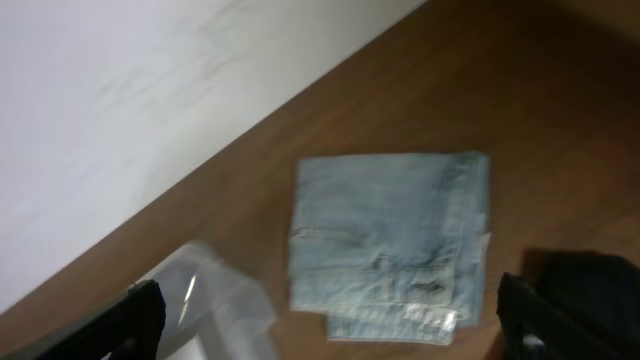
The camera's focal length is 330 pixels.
To line the gripper up with the denim, it needs to move eight centimetres to the right.
Along the tool axis, the denim sits beyond the tool tip by twenty-five centimetres.
